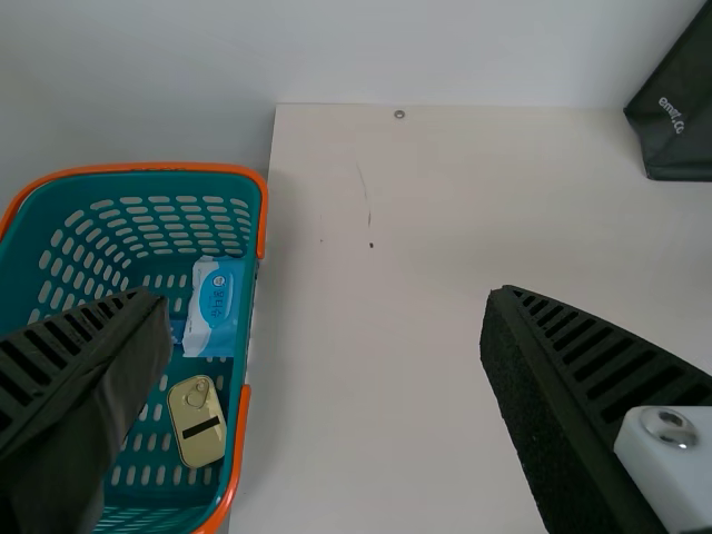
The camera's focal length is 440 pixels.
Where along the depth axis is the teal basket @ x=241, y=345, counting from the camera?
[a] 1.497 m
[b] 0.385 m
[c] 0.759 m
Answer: b
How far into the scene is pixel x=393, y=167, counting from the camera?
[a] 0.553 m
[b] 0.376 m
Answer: a
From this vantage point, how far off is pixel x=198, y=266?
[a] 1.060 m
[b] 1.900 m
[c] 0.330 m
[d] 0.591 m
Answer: d
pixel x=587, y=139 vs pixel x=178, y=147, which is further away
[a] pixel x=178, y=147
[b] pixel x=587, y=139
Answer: a
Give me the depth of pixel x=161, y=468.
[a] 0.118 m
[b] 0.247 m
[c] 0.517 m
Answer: c
